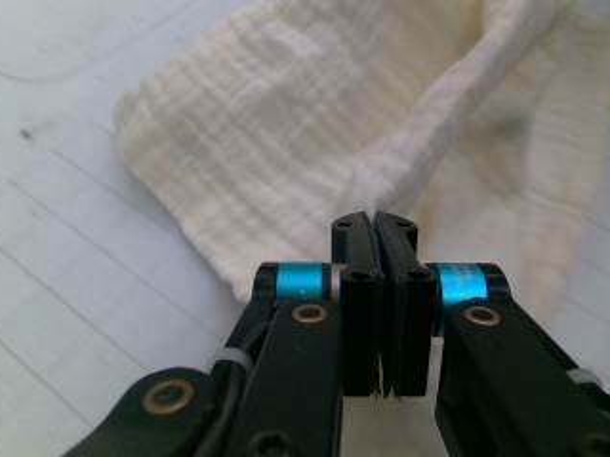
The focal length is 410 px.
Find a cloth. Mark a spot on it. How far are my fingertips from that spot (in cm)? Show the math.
Where the fingertips would meet: pixel (367, 251), depth ~ 11.2 cm
Cloth: pixel (325, 107), depth ~ 17.4 cm
Ahead = object depth - fingertip depth = 17.4 - 11.2 = 6.2 cm
Right of the fingertips ~ -1.2 cm
Down from the fingertips ~ -5.7 cm
Total distance = sqrt(ahead**2 + right**2 + down**2) = sqrt(6.2**2 + (-1.2)**2 + (-5.7)**2) = 8.5 cm
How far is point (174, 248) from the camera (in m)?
0.147
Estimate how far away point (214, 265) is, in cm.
13.5
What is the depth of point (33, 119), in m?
0.179
